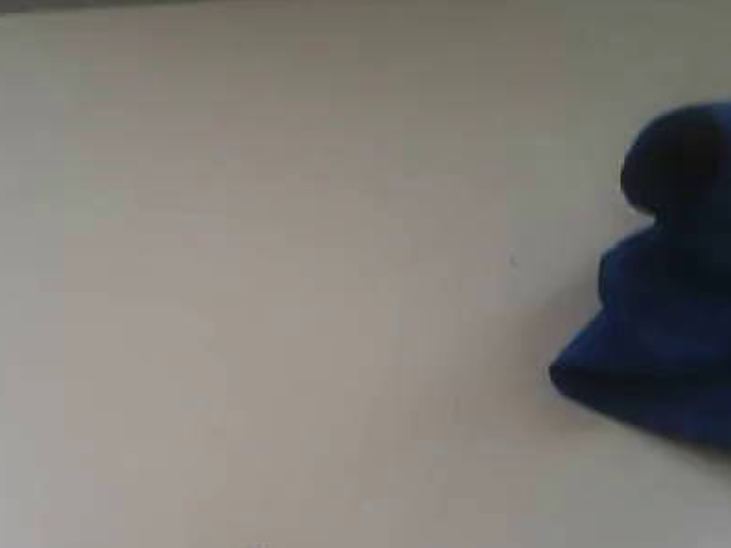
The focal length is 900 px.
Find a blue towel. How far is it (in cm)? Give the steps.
Position in the image: (720, 276)
Edges: (689, 105), (689, 442)
Size in pixels = 442 − 105 = 337 px
Physical size ≈ 11.3 cm
Distance = focal length × physical size ÷ size in pixels = 900 × 11.3 ÷ 337 = 30.2 cm
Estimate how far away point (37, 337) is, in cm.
37.0
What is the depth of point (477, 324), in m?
0.360
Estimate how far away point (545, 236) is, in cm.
40.7
